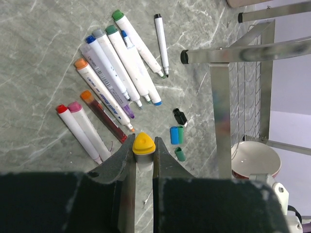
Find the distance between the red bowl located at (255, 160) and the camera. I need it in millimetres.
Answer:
about 461 millimetres
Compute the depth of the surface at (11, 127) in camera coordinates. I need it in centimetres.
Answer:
about 15.7 centimetres
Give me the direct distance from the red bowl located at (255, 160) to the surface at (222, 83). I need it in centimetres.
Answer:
about 26.9 centimetres
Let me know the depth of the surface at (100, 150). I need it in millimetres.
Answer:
about 221 millimetres
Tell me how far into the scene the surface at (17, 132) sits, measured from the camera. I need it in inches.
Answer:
about 6.3 inches
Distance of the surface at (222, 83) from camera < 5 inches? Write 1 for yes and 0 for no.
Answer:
0
